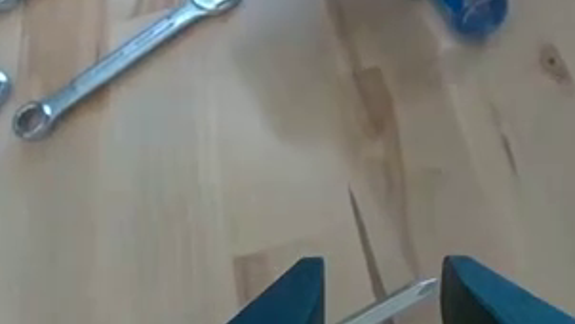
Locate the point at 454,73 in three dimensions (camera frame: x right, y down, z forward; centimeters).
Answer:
(6.3, -3.3, 22.9)

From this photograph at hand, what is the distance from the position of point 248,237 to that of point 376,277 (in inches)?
1.85

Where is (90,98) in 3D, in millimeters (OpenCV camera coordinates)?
(-81, -26, 268)

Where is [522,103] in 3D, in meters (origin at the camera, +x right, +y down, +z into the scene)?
(0.084, -0.021, 0.216)

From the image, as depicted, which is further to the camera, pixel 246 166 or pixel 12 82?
pixel 12 82

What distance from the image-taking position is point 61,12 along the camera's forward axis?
0.301m

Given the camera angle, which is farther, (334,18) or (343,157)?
(334,18)

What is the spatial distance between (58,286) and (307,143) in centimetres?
10.1

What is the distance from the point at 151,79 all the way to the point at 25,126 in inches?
2.16

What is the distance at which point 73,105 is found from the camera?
0.872 ft

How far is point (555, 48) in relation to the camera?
22.4 centimetres

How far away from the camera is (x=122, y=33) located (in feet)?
0.932

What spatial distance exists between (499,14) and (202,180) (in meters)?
0.127

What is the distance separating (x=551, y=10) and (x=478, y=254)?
10.6cm

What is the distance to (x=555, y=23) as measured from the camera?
23.0 cm

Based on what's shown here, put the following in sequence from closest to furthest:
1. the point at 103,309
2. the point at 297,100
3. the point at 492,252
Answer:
1. the point at 492,252
2. the point at 103,309
3. the point at 297,100

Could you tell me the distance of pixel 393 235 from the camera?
0.203 meters

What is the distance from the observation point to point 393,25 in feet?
0.816

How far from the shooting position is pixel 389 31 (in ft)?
0.812

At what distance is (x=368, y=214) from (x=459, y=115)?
5.0 cm

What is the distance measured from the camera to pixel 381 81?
0.774 ft

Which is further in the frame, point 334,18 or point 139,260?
point 334,18

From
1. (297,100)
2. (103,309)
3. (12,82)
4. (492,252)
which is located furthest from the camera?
(12,82)
